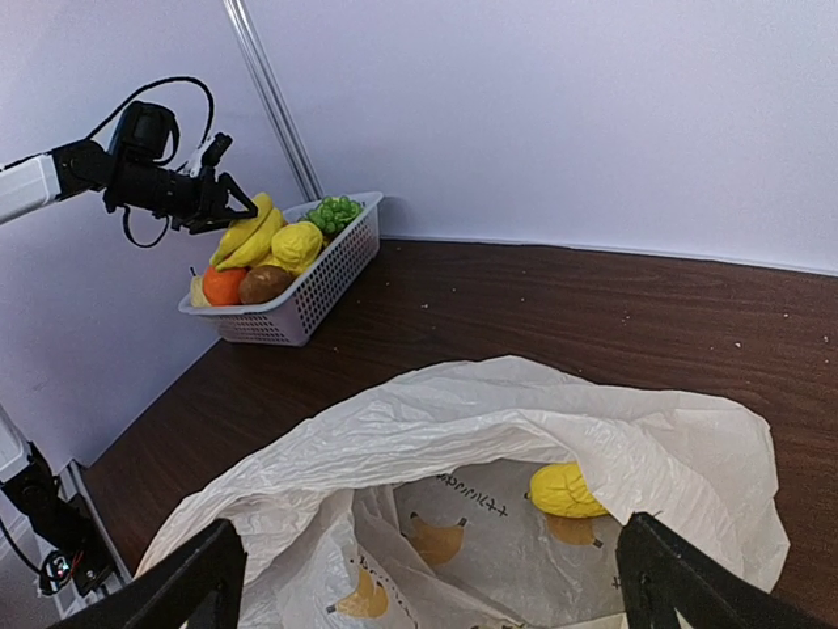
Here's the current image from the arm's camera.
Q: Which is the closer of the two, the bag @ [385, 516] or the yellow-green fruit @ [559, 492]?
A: The yellow-green fruit
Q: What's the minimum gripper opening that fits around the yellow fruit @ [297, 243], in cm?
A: Approx. 7.2 centimeters
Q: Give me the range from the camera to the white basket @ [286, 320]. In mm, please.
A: Approx. 595 millimeters
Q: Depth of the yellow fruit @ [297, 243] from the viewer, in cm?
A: Approx. 58.7 centimeters
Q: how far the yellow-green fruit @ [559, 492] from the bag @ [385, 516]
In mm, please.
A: Approx. 158 millimeters
